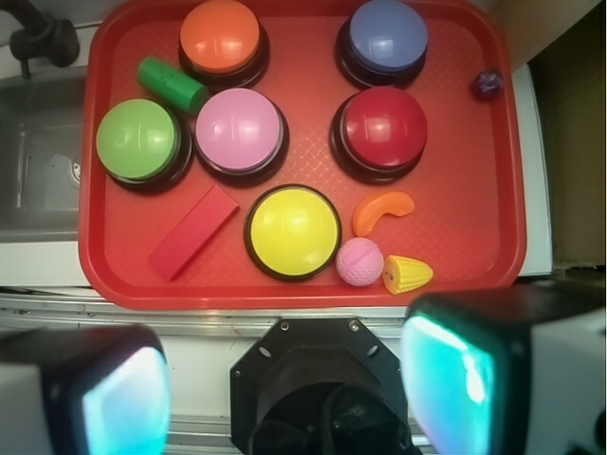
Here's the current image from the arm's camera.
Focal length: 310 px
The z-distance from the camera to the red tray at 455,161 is 32.4 cm.
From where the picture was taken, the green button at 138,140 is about 28.2 cm away.
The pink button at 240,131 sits 28.4 cm from the camera.
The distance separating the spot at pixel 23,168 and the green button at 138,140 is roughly 16.5 cm.
